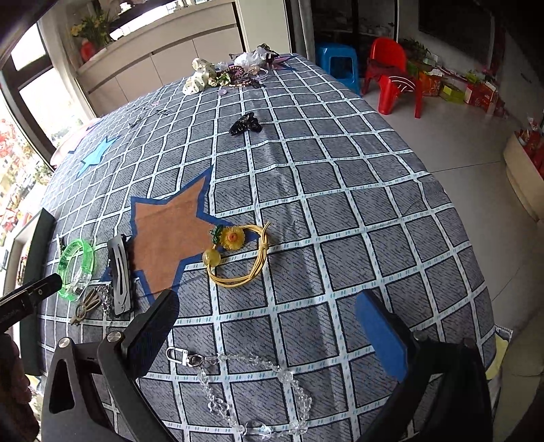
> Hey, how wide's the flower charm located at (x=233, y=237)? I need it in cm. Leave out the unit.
1.8
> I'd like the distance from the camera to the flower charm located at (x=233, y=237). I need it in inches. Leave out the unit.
6.1
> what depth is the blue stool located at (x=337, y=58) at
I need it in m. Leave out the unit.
1.010
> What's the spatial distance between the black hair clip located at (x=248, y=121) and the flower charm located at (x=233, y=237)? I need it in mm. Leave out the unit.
149
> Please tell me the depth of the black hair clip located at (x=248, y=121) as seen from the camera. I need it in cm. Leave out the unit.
22.1
